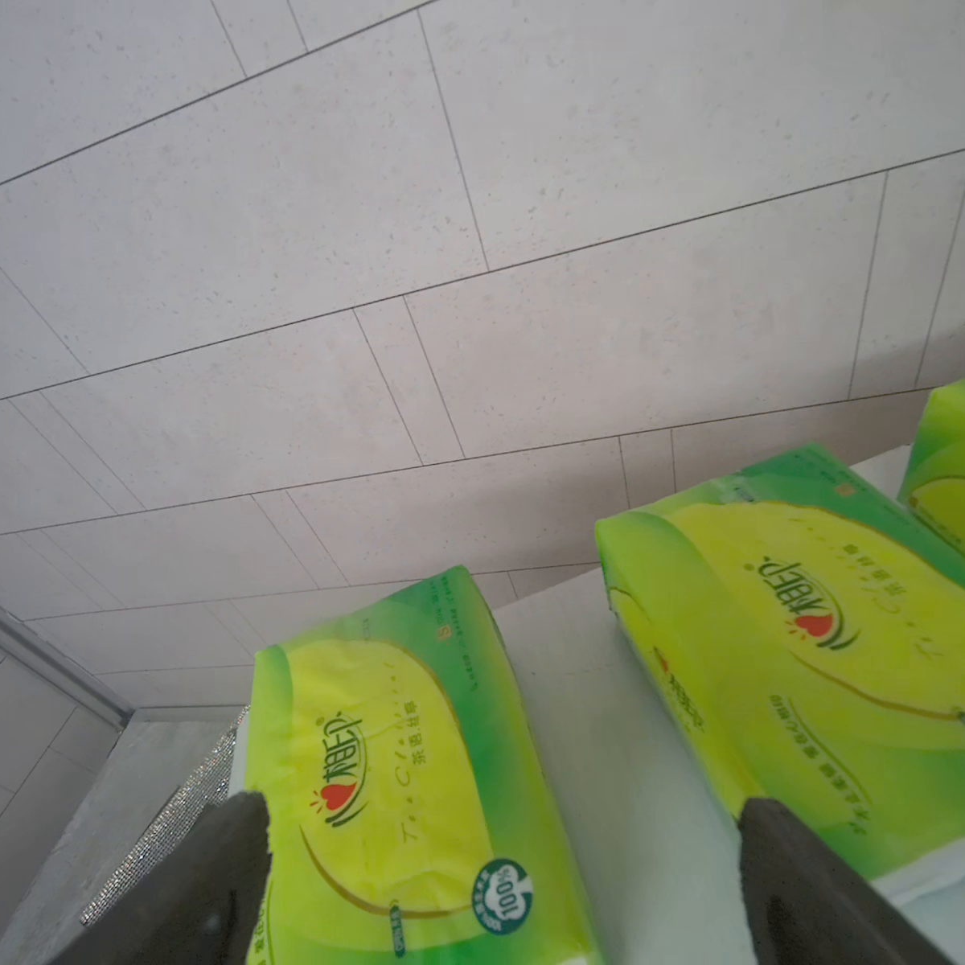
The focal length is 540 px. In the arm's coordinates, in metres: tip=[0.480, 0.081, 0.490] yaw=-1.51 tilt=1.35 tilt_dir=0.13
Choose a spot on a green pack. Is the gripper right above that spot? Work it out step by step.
Green pack: at (424, 866)
Spot straight below the gripper: (575, 931)
Offset right in the image ≈ -0.040 m
Offset up in the image ≈ 0.015 m
Image right, in the arm's axes = (cos(yaw), sin(yaw)) = (cos(-1.51), sin(-1.51)) = (0.061, -0.998)
Image up, in the arm's axes = (-sin(yaw), cos(yaw)) = (0.998, 0.061)
Move = offset right × image right + offset up × image up = -0.040 × (0.061, -0.998) + 0.015 × (0.998, 0.061) = (0.013, 0.041) m
Target = tip + move = (0.480, 0.081) + (0.013, 0.041) = (0.493, 0.122) m
Distance to move = √(0.013² + 0.041²) = 0.043 m
Lined up (within 0.02 m)? 0.043 ≥ 0.02, so no
